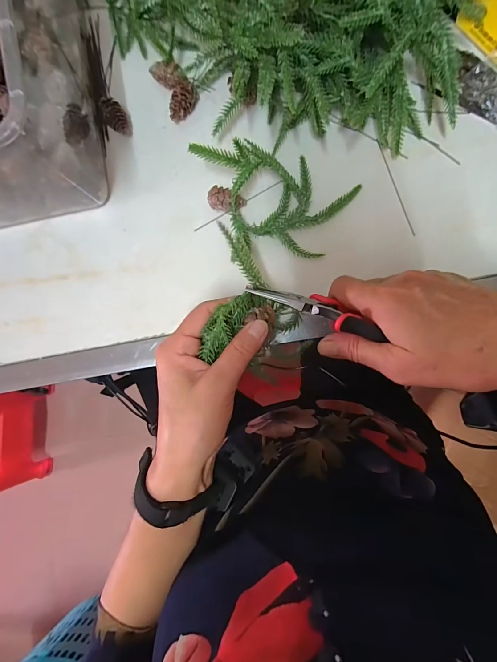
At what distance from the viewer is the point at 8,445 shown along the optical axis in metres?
1.004

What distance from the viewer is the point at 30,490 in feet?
5.925

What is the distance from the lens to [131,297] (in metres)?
0.336

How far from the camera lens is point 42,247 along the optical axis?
1.124 ft

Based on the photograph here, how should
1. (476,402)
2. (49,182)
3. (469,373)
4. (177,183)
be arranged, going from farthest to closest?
(177,183), (49,182), (476,402), (469,373)

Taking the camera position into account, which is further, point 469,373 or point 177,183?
point 177,183

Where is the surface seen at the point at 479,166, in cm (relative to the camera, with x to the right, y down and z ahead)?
(21.5, -15.3, 29.8)

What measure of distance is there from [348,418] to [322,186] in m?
0.258

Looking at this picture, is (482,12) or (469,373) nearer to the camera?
(469,373)

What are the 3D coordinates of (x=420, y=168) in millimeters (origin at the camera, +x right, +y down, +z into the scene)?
(163, -154, 305)

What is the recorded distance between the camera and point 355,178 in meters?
0.315

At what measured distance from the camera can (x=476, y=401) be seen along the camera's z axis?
207mm

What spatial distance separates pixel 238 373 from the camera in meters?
0.224

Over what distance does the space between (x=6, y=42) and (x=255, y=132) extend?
0.203 m

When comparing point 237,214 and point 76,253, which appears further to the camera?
point 76,253

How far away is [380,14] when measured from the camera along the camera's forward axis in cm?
24.4

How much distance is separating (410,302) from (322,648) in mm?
195

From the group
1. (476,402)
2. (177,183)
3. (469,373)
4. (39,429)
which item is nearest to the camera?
(469,373)

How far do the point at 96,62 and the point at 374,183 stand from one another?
31.8cm

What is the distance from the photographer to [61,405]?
3.952 feet

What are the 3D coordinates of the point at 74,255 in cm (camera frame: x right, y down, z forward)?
(-18.3, -8.0, 33.7)

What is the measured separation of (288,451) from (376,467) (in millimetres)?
82

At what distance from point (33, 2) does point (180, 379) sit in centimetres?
33.2
